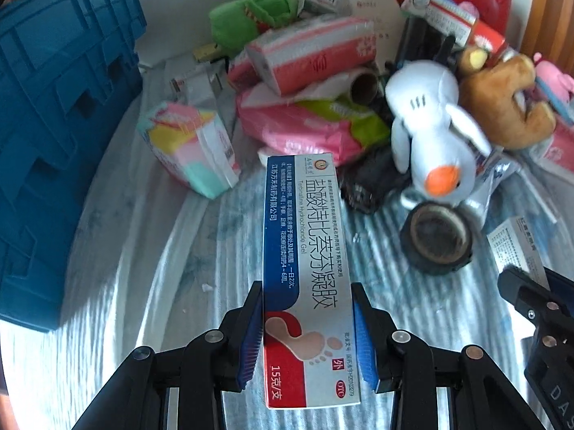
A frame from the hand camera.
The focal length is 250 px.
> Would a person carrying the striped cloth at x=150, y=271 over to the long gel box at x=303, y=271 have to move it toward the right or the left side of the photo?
right
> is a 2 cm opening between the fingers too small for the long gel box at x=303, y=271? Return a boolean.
true
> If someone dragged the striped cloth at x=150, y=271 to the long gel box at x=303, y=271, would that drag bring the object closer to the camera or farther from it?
closer
